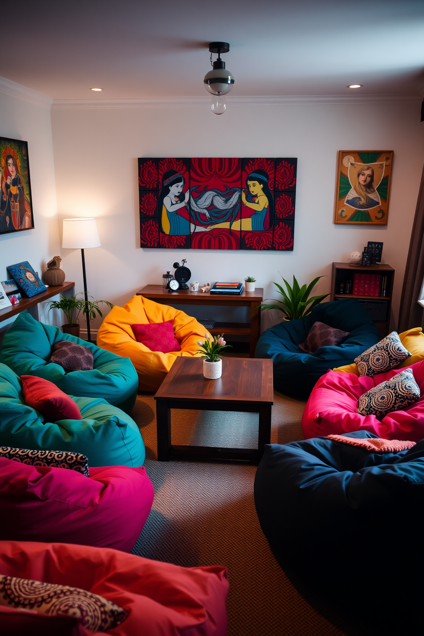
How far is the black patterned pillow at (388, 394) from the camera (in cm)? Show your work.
Edges: (358, 413), (416, 381)
Physical size: about 39.3 cm
Size in the image = sqrt((416 - 358)^2 + (413 - 381)^2) = 66 px
Focal length: about 460 px
Depth = focal length * physical size / size in the image = 460 * 39.3 / 66 = 273.9 cm
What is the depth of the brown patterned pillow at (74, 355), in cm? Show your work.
Edges: (49, 359), (93, 359)
Physical size: about 32.3 cm
Size in the image = 93 - 49 = 44 px
Depth = focal length * physical size / size in the image = 460 * 32.3 / 44 = 337.7 cm
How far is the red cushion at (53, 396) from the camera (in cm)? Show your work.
Edges: (23, 375), (77, 419)
Physical size: about 37.3 cm
Size in the image = sqrt((77 - 23)^2 + (419 - 375)^2) = 70 px
Depth = focal length * physical size / size in the image = 460 * 37.3 / 70 = 245.1 cm
